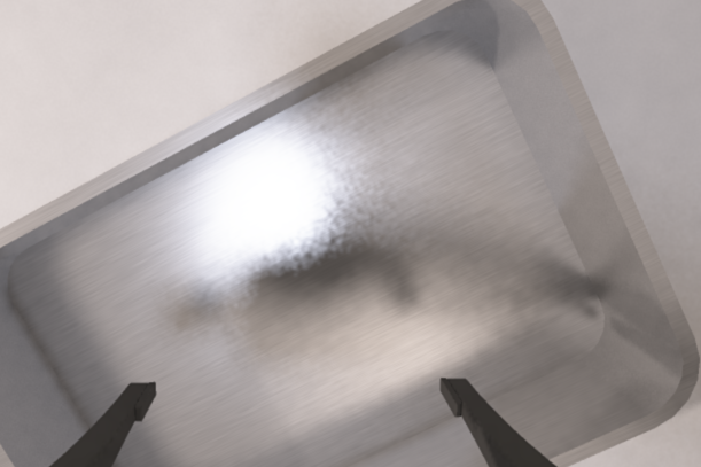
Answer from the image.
Between the tray at column 334, row 275 and the point at column 200, row 33, my fingertips are closest to the tray at column 334, row 275.
Lining my fingers up with the point at column 274, row 343 takes a sideways move of 0.009m to the left.
The lateral move that lines the hand up with the point at column 648, row 222 is 0.136m to the right.
Aligning the fingers with the point at column 648, row 222, as seen in the wrist camera, takes a vertical move of 0.046m up.
Counting only the direction the gripper points, the point at column 274, row 343 is ahead of the jaw tips by 0.038m.
